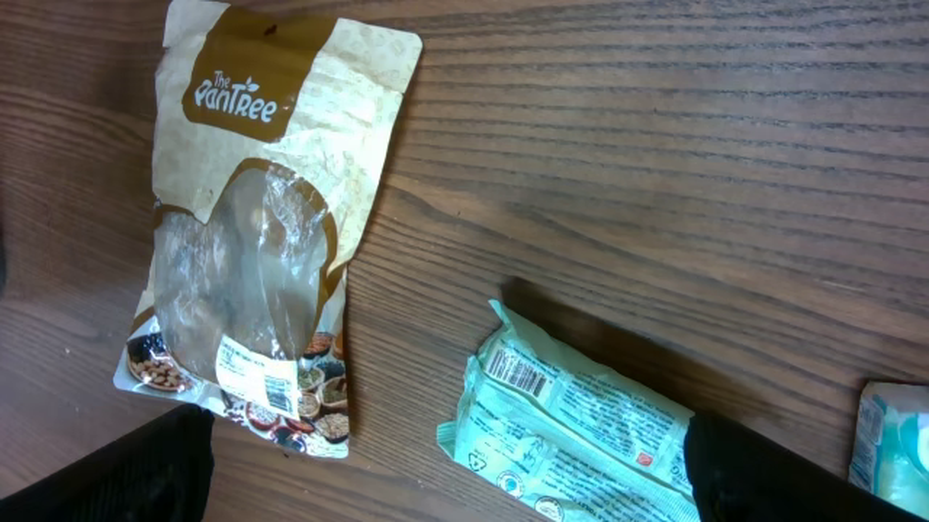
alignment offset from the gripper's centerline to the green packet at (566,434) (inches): right by 1.7, down by 3.0
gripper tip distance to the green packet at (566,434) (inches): 4.6
